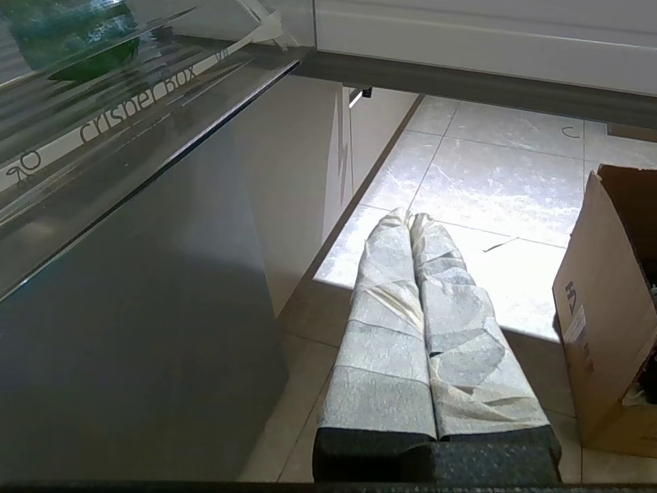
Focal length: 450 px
- Checking: how far is the spot at pixel column 295, row 211 from my camera right now? Use cm. Format: JSON
- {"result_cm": 116.4}
- Checking: how far is the spot at pixel column 307, row 364 from my camera right now? Use cm. Format: JSON
- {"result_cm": 115.3}
- Checking: how far is the spot at pixel column 579, row 70 from my camera right now? Use cm. Format: JSON
- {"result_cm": 35.6}
- Checking: how far is the spot at pixel column 560, row 125 from my camera right now? Use cm. Format: JSON
- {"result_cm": 211.8}
- Checking: how far is the spot at pixel column 295, row 253 from my camera right now? Use cm. Format: JSON
- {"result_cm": 121.7}
- Checking: how far is the spot at pixel column 573, row 336 from my camera right now? Use cm. Format: JSON
- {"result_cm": 106.8}
- Check: the spot at pixel column 472, row 121 nearer than 400 cm to camera? Format: JSON
- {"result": true}
